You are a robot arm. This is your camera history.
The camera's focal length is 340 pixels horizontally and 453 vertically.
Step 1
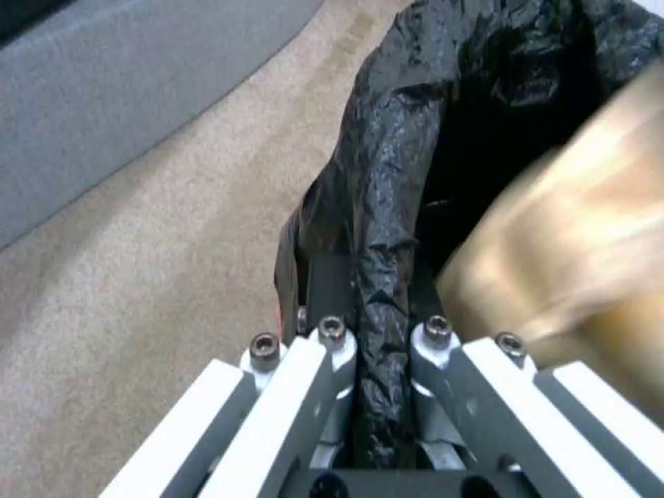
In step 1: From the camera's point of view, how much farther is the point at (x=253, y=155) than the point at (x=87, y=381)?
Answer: It's 185 millimetres deeper.
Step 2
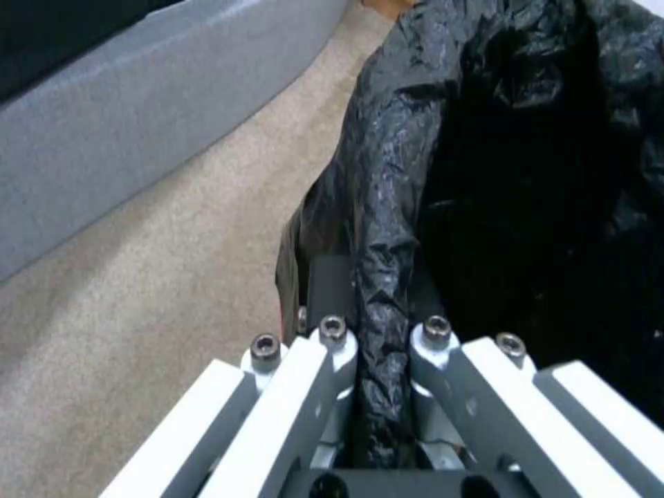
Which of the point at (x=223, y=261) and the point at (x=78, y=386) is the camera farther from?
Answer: Looks like the point at (x=223, y=261).
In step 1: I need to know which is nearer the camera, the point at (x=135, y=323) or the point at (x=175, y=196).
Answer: The point at (x=135, y=323) is closer.
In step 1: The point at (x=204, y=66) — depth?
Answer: Around 537 millimetres.
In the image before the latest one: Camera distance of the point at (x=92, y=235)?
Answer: Maybe 456 millimetres.
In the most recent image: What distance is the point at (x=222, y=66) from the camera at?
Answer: 537 millimetres from the camera.
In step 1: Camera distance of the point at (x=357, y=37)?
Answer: Close to 769 millimetres.
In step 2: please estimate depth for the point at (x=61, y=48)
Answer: The depth is 341 millimetres.
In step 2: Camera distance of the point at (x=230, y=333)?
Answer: Roughly 467 millimetres.
